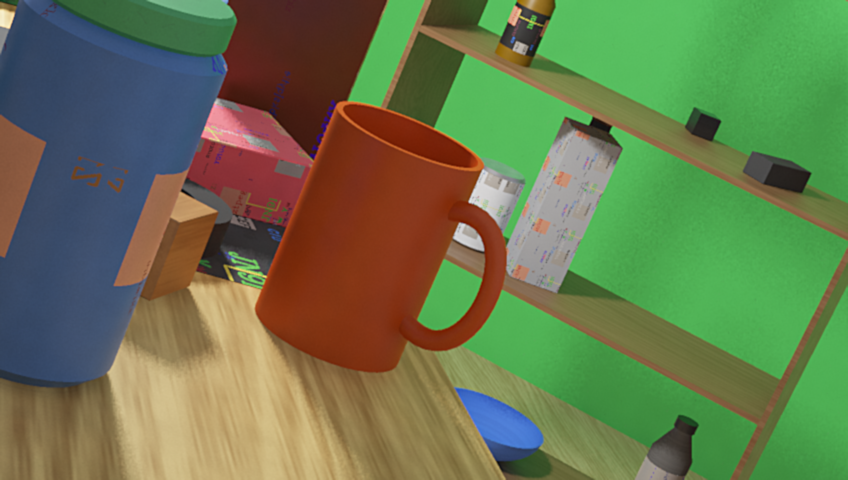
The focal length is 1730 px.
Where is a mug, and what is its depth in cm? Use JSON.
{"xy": [377, 242], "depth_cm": 76.5}
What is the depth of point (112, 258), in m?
0.625
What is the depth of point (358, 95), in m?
3.570
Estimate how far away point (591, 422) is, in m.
3.435
